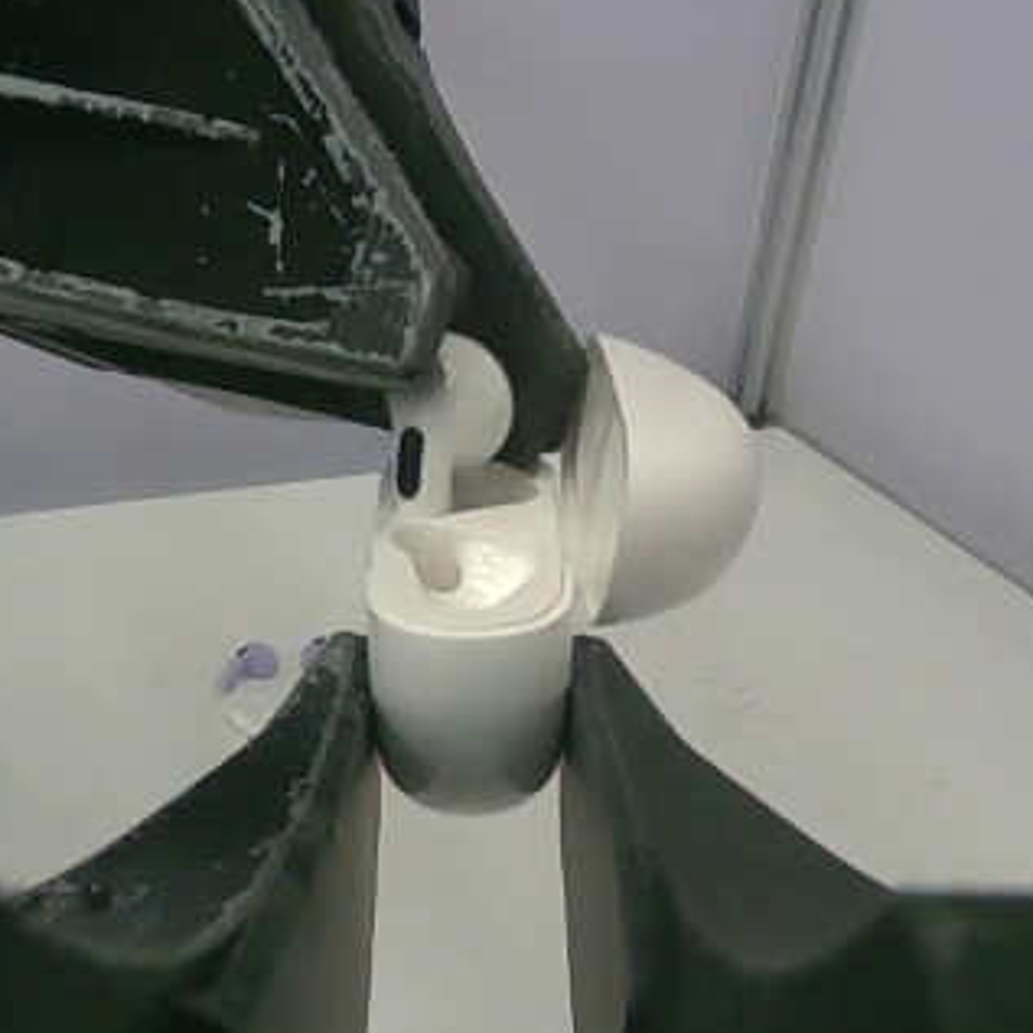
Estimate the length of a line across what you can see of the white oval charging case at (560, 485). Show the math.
True size ≈ 4.5 cm
Endpoints: (376, 701), (666, 362)
Size in pixels = sqrt((666 - 376)^2 + (701 - 362)^2) = 446 px
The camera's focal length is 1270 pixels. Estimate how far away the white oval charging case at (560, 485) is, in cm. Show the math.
Depth = focal length * true size / size in pixels = 1270 * 4.5 / 446 = 12.8 cm
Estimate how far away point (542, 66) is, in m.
0.78
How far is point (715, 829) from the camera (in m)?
0.09
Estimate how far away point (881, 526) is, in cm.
77.9
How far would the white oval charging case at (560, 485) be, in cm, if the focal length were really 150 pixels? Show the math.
Depth = focal length * true size / size in pixels = 150 * 4.5 / 446 = 1.5 cm
